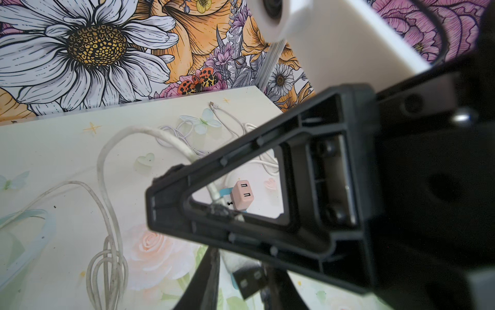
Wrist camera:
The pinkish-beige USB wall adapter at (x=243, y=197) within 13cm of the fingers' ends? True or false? False
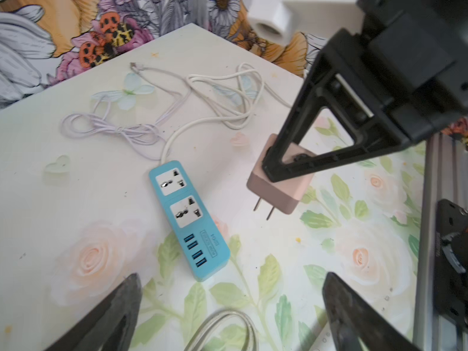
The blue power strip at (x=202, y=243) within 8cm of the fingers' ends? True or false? False
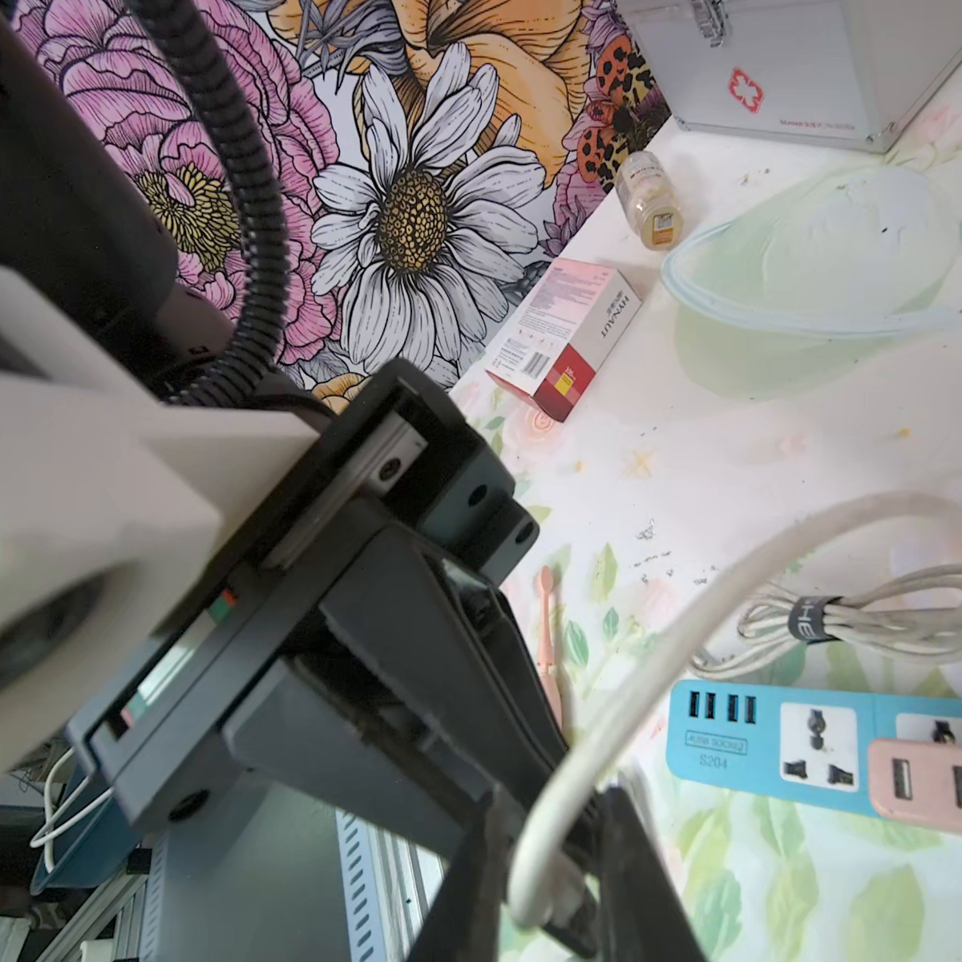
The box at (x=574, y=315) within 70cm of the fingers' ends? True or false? True
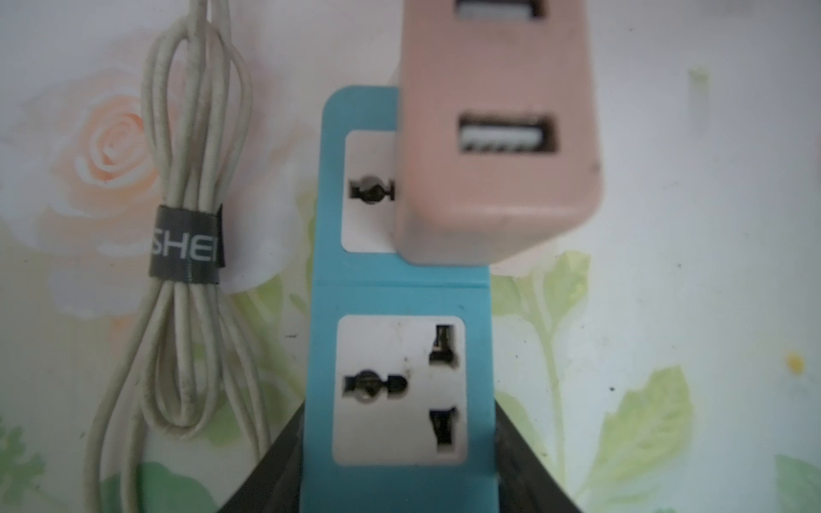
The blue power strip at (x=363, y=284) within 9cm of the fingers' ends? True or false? True
